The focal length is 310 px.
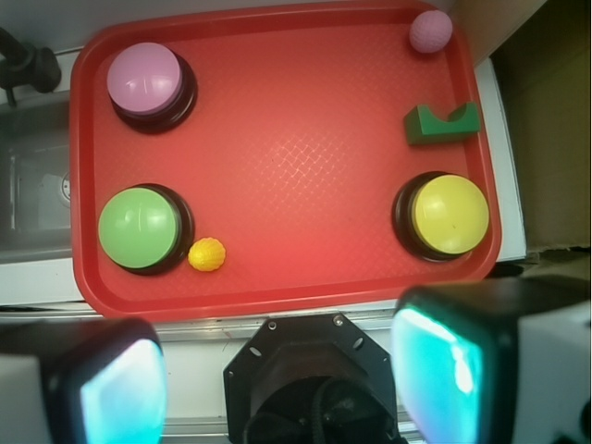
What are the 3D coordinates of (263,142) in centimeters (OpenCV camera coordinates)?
(-1.8, -8.5, 30.9)

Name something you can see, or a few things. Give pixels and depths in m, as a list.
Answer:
- dimpled pink ball (430,30): 0.287 m
- pink dome button (144,79): 0.285 m
- green notched block (440,124): 0.285 m
- red tray (277,185): 0.306 m

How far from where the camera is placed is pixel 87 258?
29.4cm

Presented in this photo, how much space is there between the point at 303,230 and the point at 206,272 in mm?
104

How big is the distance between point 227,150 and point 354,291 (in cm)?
18.8

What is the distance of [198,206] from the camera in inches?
11.93

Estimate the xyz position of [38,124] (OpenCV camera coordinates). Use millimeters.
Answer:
(-268, -113, 314)

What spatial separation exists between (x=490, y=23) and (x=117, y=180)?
0.394 m

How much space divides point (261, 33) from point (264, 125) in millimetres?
103

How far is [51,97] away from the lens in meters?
0.316

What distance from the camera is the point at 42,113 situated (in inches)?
12.41

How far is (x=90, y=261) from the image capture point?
0.969ft

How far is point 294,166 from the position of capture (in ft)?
1.011

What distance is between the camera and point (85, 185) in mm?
298

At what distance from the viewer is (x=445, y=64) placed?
31.9 centimetres
